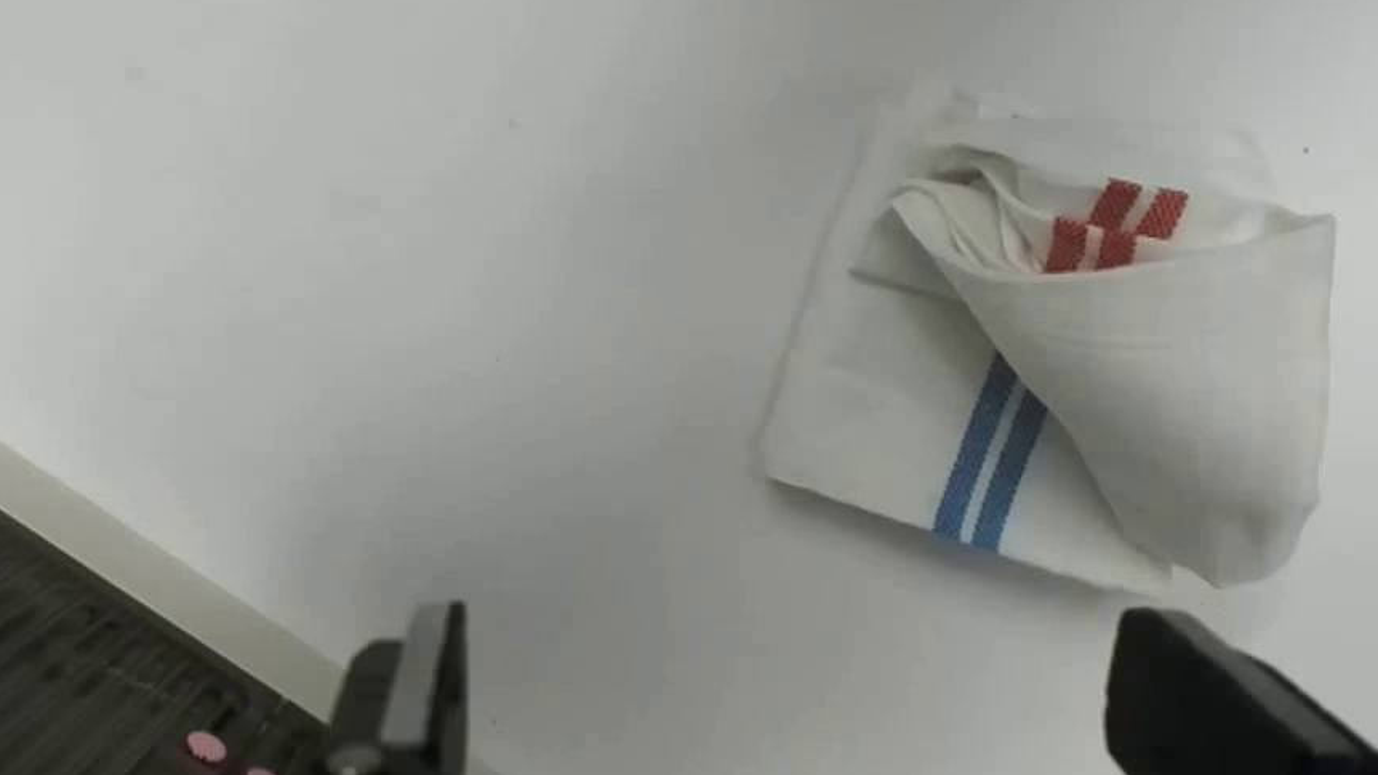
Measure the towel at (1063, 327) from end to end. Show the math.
Physical size ≈ 17.9 cm
Edge pixels: (821, 251), (1325, 409)
Apparent size = √((1325 − 821)² + (409 − 251)²) = 528 px
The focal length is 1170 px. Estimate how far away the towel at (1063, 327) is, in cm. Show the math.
Depth = focal length × physical size / apparent size = 1170 × 17.9 / 528 = 39.7 cm
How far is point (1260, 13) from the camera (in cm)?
44.1
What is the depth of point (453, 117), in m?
0.48
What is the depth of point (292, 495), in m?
0.52
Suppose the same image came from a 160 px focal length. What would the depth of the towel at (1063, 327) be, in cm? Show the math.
Depth = focal length × physical size / apparent size = 160 × 17.9 / 528 = 5.4 cm
